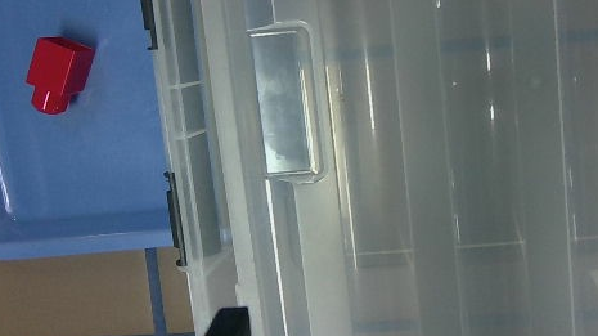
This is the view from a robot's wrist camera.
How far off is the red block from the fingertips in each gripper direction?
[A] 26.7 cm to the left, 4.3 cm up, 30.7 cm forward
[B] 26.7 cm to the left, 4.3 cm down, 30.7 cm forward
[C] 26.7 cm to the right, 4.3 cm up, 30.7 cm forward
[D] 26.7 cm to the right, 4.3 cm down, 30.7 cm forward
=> [A]
